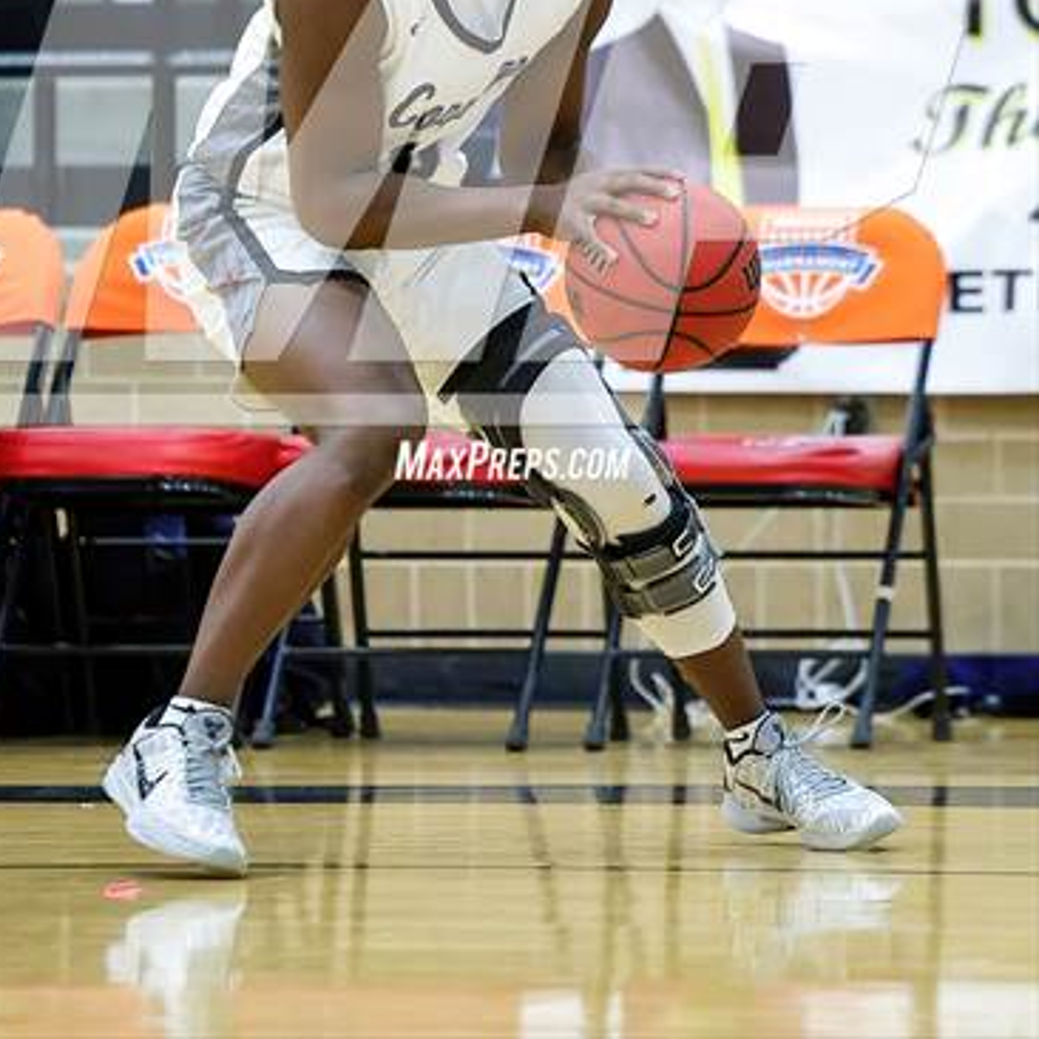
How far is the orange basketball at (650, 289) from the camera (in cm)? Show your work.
Edge pixels: (563, 277), (761, 277)
True span ≈ 31.0 cm
Span in the image = 761 − 563 = 198 px
Focal length ≈ 5660 px
Distance = focal length × true span / span in the image = 5660 × 31.0 / 198 = 886.2 cm
